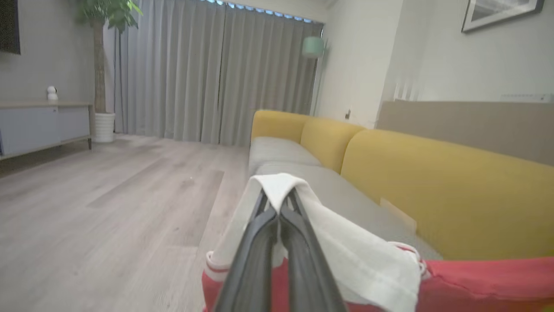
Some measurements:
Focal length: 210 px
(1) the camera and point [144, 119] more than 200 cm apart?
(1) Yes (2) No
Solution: 1
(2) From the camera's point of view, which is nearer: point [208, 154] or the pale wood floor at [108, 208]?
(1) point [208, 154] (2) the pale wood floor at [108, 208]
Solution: 2
